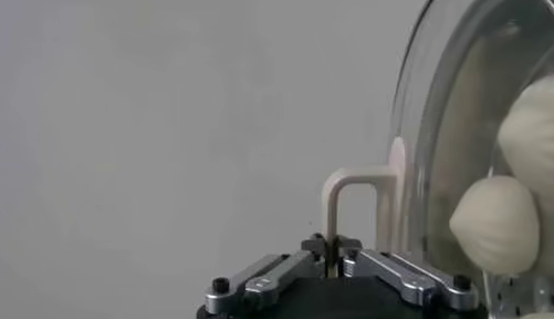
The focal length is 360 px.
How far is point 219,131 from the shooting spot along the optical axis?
57.6cm

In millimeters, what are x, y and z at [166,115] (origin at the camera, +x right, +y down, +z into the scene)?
(-170, -68, 582)

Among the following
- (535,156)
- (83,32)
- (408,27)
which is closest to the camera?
(535,156)

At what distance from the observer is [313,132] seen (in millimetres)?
563

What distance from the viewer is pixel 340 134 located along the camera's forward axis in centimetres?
55.9

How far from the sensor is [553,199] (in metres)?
0.237

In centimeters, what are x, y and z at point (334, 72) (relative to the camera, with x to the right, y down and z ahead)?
(8.9, -13.3, 55.1)

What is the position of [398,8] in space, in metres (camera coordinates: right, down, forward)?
(0.184, -0.228, 0.530)

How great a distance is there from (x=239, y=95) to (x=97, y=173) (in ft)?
0.848

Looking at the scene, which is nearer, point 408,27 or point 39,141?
point 408,27

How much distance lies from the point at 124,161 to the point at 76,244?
16.0cm

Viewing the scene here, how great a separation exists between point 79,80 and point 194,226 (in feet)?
0.950

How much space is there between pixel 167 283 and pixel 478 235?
49.6 centimetres

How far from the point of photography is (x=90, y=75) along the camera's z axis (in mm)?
590

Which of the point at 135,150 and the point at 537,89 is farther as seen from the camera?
the point at 135,150

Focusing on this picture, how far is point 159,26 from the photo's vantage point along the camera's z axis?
57.0 centimetres

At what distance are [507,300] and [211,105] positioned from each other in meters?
0.456

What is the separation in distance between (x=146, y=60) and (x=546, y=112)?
53.6 centimetres

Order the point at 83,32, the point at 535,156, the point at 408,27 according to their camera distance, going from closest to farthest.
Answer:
1. the point at 535,156
2. the point at 408,27
3. the point at 83,32

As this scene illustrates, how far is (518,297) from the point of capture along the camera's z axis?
0.271 metres

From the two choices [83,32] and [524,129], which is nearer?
[524,129]

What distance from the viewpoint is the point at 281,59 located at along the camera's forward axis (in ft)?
1.826

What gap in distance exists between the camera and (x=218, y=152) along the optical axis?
1.898 ft
